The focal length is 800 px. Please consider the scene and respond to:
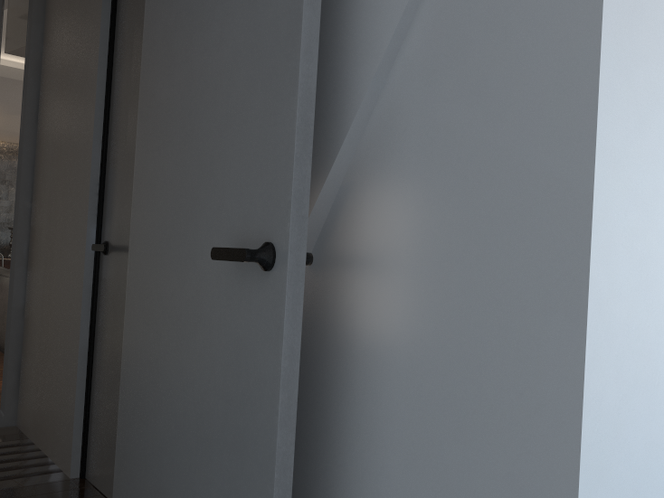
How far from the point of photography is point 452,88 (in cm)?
144

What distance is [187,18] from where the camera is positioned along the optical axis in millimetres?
2071

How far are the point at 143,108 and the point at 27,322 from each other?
231 cm

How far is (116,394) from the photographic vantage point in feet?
10.2

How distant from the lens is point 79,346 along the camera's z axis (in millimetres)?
3385

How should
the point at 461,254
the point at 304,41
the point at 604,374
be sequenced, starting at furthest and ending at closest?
1. the point at 304,41
2. the point at 461,254
3. the point at 604,374

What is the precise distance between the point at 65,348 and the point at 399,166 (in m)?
2.46

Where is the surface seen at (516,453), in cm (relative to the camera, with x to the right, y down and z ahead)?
(29, 32, 125)

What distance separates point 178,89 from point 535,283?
121cm

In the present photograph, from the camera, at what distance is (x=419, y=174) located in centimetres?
151

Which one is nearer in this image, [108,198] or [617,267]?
[617,267]

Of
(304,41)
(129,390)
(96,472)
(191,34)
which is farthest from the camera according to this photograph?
(96,472)

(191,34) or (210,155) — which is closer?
(210,155)

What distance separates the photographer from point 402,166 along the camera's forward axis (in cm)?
155

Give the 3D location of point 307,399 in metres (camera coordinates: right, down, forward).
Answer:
(-0.06, 0.34, 1.81)

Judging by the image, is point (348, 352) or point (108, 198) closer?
point (348, 352)

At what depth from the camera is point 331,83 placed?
171cm

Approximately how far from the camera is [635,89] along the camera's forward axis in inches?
47.3

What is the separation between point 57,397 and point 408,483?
8.38 feet

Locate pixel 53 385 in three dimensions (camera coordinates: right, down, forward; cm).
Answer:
(-126, 62, 369)

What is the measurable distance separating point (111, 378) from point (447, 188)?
2129mm

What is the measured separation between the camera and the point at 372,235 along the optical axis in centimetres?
163

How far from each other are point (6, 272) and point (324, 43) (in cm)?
309
